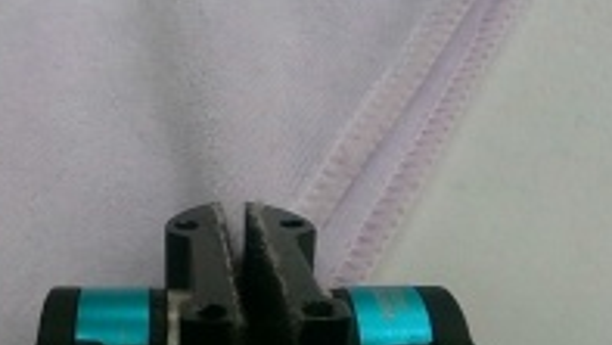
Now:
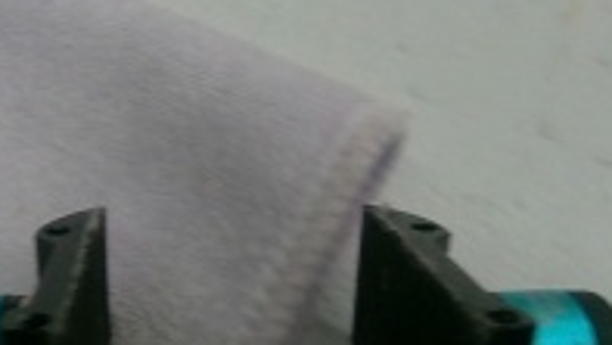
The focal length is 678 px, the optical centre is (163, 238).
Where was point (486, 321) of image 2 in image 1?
on the gripper
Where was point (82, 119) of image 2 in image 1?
out of view
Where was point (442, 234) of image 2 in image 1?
on the gripper
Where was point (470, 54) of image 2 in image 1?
out of view
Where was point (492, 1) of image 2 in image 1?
out of view
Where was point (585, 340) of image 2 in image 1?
on the gripper
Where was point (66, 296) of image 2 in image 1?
on the gripper
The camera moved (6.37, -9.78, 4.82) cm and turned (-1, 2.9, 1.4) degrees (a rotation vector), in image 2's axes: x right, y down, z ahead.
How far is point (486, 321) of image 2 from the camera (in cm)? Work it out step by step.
In image 1: it moves with the camera, so can't triangulate
Depth by eye ≈ 6.5 cm
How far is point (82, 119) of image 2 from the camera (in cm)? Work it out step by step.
In image 1: out of view, so can't triangulate
Depth by eye ≈ 11.3 cm
